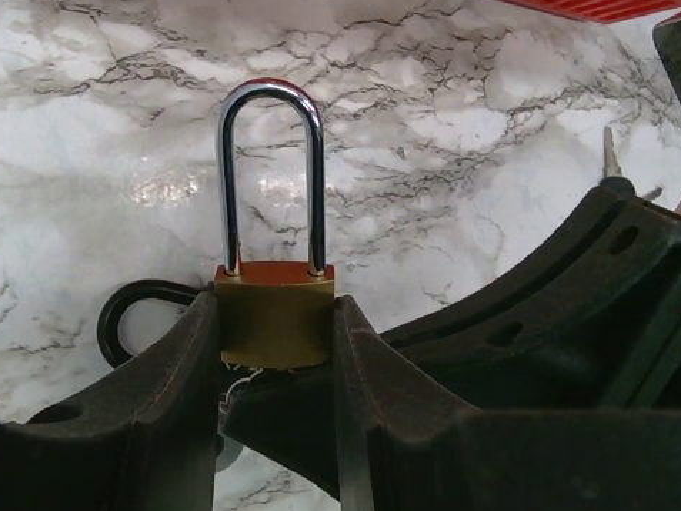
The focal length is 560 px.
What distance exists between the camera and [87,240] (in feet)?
0.730

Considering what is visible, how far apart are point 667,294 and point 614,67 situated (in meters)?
0.345

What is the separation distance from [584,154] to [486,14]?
119 millimetres

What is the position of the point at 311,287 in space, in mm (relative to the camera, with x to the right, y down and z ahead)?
(-7, 8, 135)

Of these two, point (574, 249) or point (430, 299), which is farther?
point (430, 299)

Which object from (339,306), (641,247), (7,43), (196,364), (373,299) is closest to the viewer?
(196,364)

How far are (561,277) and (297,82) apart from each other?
179 mm

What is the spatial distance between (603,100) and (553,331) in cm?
32.9

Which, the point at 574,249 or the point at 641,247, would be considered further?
the point at 574,249

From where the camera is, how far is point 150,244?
0.773 ft

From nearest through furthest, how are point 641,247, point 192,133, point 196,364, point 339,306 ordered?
point 196,364 < point 641,247 < point 339,306 < point 192,133

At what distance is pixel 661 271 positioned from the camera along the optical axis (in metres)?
0.117

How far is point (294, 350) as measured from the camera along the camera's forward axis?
0.104 meters

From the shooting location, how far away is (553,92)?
37.0cm

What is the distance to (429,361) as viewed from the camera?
0.140m

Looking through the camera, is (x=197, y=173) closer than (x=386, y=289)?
Yes

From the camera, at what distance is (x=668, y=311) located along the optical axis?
0.383 feet

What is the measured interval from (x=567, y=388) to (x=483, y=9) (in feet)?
0.899

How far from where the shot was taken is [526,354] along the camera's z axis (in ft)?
0.419

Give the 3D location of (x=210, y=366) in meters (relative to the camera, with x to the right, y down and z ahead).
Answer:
(-0.022, 0.019, 0.095)

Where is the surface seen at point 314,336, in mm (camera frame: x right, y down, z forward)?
(-7, 20, 138)

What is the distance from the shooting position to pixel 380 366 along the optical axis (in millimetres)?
96

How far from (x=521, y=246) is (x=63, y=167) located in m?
0.264
